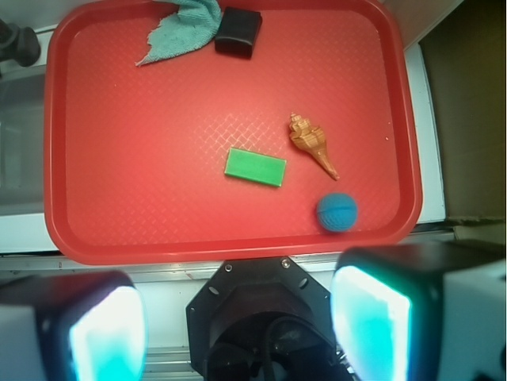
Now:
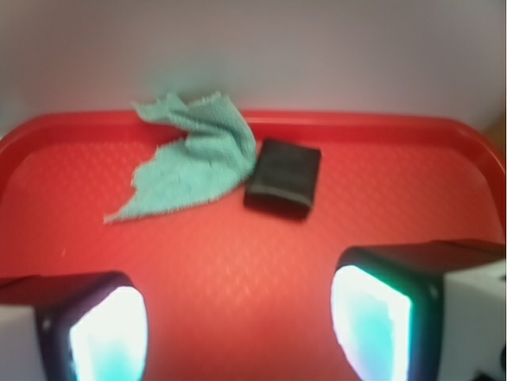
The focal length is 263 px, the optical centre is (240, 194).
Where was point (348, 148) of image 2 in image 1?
[282, 13]
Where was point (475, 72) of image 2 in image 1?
out of view
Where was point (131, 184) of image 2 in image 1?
[148, 43]
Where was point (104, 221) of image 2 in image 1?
[136, 65]
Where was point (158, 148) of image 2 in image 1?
[160, 19]
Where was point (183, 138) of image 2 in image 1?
[176, 12]
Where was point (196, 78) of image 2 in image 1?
out of view
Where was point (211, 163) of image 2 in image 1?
[194, 25]
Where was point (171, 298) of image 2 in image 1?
[179, 102]
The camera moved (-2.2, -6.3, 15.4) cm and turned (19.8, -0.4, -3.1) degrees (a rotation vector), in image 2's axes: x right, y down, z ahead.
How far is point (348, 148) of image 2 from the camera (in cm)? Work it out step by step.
In image 1: (282, 13)
Lens distortion: too large to triangulate
Depth ≈ 20.0 cm
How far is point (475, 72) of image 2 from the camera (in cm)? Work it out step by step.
In image 1: out of view, so can't triangulate
Depth ≈ 16.6 cm
